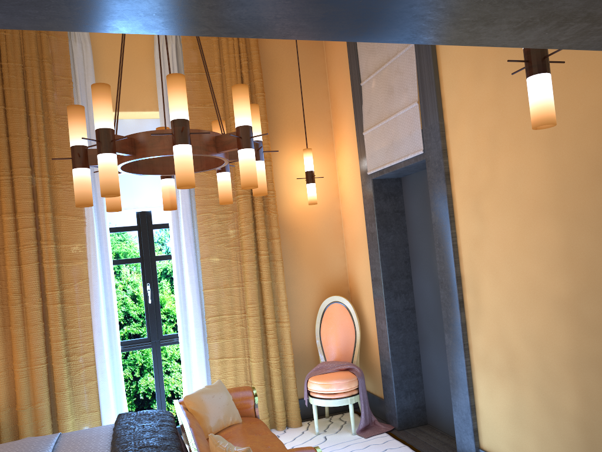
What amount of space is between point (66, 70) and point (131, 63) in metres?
0.57

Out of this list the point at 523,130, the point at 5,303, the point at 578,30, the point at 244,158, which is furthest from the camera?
the point at 5,303

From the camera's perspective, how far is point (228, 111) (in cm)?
478

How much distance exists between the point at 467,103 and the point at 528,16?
2.07 metres

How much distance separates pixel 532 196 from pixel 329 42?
3.09 meters

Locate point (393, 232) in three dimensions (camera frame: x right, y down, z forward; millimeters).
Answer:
(805, -42, 4531)

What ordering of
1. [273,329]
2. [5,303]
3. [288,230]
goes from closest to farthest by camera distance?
[5,303] → [273,329] → [288,230]

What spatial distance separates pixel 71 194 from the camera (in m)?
4.34

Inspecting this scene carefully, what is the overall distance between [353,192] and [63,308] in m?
2.74

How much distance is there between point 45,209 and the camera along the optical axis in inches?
167

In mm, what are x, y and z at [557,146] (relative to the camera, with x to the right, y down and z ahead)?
(1287, -456, 2621)

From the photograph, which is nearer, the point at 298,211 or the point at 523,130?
the point at 523,130

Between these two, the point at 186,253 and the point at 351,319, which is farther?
the point at 351,319

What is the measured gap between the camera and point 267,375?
479 centimetres

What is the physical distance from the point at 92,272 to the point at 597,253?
3.67 meters

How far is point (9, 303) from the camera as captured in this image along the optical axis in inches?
161

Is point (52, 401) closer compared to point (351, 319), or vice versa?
point (52, 401)

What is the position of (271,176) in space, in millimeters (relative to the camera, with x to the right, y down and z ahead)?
(-271, -558, 4847)

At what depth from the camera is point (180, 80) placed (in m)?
2.43

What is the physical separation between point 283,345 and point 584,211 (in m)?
3.00

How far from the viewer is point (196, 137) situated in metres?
2.66

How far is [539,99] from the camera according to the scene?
1985mm

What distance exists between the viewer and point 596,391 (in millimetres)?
2523
